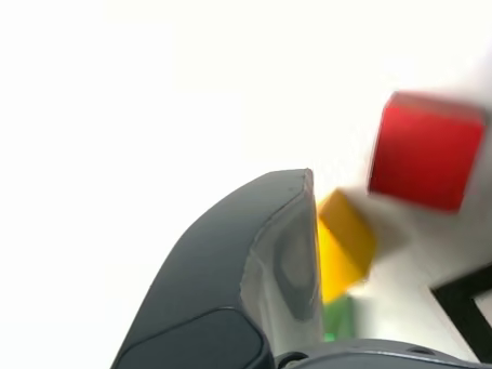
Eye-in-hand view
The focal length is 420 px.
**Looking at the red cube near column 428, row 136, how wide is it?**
0.039 meters.

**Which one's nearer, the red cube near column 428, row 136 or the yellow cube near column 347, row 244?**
The red cube.

